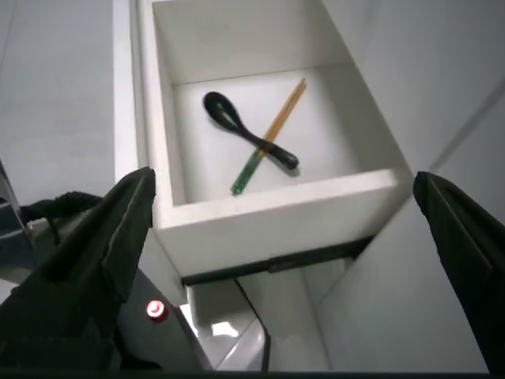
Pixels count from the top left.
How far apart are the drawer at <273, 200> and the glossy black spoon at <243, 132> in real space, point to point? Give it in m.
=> About 0.244 m, straight-line.
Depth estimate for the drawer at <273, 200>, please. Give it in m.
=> Maybe 0.275 m.
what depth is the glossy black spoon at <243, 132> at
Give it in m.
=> The depth is 0.499 m.
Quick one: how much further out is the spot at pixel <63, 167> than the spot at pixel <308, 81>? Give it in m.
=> About 0.457 m.
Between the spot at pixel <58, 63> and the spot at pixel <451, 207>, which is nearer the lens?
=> The spot at pixel <451, 207> is the nearer one.
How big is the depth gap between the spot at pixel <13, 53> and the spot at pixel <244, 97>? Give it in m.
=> I'd say 0.715 m.
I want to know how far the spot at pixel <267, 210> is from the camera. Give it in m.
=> It's 0.275 m away.
